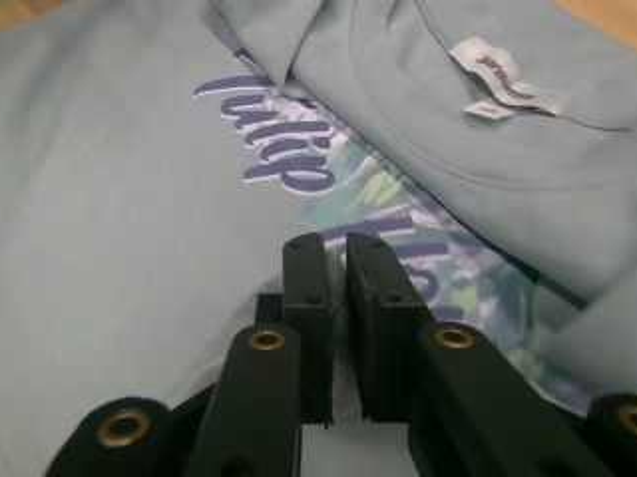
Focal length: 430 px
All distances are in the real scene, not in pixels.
the point at (x=526, y=193) to the point at (x=4, y=195) dist ... 194 millimetres
range to the point at (x=526, y=332) ... 147 millimetres
depth diff the point at (x=223, y=48) - the point at (x=4, y=195) ... 30 millimetres
